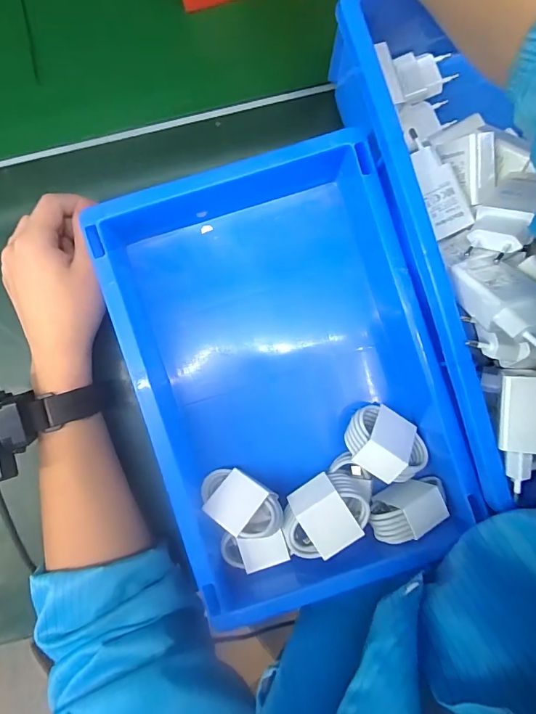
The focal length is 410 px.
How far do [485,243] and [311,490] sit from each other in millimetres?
210

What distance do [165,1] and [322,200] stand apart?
262mm

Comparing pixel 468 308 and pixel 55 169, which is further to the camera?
pixel 55 169

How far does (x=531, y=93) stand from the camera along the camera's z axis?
0.211m

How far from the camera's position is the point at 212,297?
13.66 inches

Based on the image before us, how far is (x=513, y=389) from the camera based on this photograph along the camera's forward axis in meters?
0.252

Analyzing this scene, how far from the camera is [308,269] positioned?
34.4 cm

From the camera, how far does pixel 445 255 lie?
0.301m

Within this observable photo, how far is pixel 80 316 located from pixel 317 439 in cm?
20.9

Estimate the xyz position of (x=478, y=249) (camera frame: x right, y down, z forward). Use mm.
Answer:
(140, -72, 276)

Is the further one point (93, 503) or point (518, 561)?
point (93, 503)

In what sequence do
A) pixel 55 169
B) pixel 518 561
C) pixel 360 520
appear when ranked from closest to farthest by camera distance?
pixel 518 561 → pixel 360 520 → pixel 55 169

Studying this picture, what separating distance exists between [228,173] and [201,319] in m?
0.115

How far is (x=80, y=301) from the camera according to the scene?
303 mm

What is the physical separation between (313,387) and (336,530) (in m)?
0.112

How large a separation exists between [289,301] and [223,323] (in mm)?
59

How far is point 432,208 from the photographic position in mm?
289

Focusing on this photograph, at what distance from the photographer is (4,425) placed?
0.919 feet

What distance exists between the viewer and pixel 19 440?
0.283 m

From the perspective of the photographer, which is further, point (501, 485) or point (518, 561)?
point (501, 485)

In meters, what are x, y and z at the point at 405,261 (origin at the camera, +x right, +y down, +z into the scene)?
(0.097, -0.067, 0.292)

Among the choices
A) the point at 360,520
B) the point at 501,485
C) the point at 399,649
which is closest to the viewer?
the point at 399,649

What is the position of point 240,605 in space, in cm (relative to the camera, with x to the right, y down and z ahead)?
(-2.1, 18.5, 30.8)
